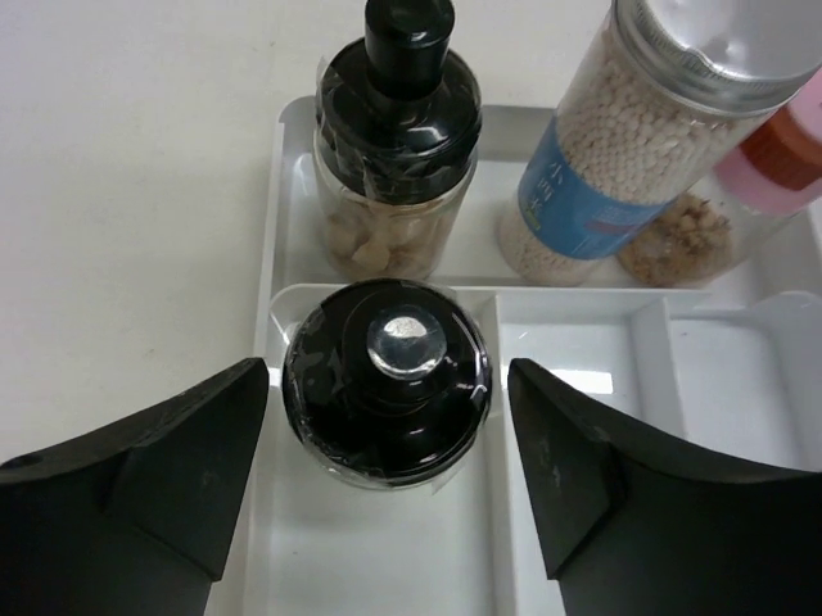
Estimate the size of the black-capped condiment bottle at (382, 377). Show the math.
Real span ≈ 5.5 cm
Edges: (315, 309), (461, 456)
Span in pixels = sqrt((461 - 315)^2 + (456 - 309)^2) = 207 px
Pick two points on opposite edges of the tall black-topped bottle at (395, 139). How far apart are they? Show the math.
Real span ≈ 5.6 cm
Edges: (315, 139), (477, 139)
Span in pixels = 477 - 315 = 162 px
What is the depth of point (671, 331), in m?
0.231
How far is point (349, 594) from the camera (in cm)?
21.6
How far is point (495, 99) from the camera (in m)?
0.307
